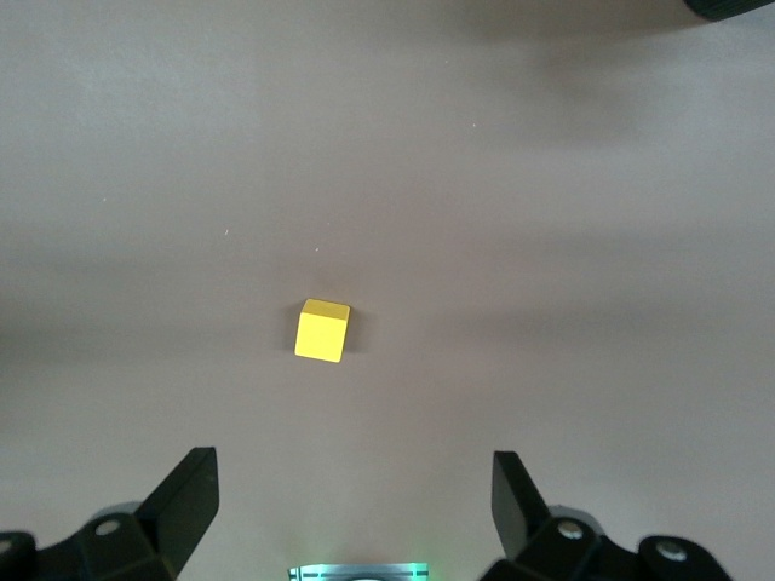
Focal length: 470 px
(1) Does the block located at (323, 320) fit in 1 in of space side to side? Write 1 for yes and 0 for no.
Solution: 0
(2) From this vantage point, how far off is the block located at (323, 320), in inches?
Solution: 18.9 in.
